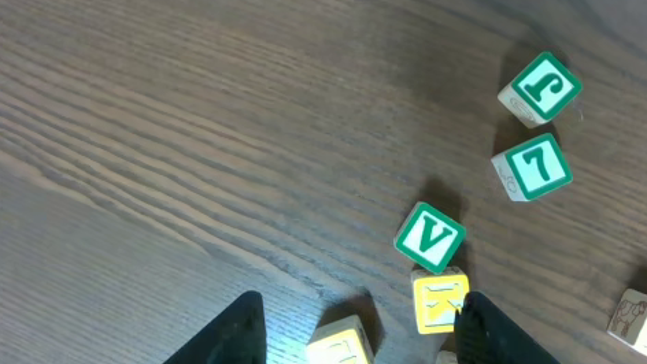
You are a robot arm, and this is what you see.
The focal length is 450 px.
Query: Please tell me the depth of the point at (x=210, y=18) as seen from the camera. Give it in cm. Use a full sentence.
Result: The range from the camera to the point at (x=210, y=18) is 30.0 cm.
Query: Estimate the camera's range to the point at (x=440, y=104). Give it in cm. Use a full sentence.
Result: Along the camera's viewing axis, the point at (x=440, y=104) is 27.7 cm out.
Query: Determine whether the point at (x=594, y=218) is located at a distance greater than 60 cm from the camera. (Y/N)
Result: N.
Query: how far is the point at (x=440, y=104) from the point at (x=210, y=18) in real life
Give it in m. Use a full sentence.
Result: The direct distance between the point at (x=210, y=18) and the point at (x=440, y=104) works out to 0.164 m.
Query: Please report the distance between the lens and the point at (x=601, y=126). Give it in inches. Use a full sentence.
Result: From the lens, the point at (x=601, y=126) is about 10.4 in away.
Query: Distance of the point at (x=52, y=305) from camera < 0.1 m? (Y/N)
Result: N.
